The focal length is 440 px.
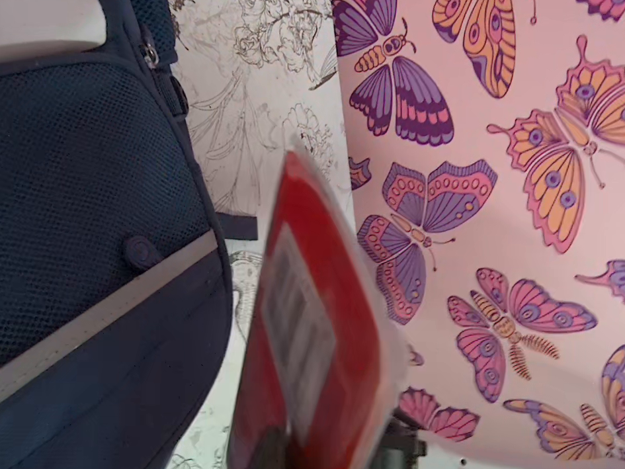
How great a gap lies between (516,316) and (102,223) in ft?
2.173

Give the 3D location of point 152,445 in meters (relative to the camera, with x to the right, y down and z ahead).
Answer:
(-0.075, 0.090, 0.213)

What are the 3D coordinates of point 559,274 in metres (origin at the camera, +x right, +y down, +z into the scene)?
(0.361, 0.053, 0.662)

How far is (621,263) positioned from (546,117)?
0.702ft

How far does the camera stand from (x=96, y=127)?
0.647ft

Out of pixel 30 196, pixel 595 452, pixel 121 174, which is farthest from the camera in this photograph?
pixel 595 452

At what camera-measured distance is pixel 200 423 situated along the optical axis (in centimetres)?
40.8

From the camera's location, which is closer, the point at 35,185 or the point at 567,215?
the point at 35,185

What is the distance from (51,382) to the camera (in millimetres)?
183

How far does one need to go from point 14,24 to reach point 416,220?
2.095 ft

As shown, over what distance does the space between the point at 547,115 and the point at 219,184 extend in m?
0.472

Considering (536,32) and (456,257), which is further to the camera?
(456,257)

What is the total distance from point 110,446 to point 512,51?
64.4 centimetres

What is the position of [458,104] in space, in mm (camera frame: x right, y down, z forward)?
(219, -186, 664)

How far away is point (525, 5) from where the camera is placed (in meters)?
0.593

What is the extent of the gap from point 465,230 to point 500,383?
0.243 metres

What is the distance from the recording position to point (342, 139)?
0.683m

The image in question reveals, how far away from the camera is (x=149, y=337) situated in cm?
21.1

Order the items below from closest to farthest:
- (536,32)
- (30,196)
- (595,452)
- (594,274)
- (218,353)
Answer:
(30,196) < (218,353) < (536,32) < (594,274) < (595,452)

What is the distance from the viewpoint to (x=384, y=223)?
76.7 cm

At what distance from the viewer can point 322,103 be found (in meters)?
0.622

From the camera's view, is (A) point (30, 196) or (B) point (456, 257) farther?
(B) point (456, 257)

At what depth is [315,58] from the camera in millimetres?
608
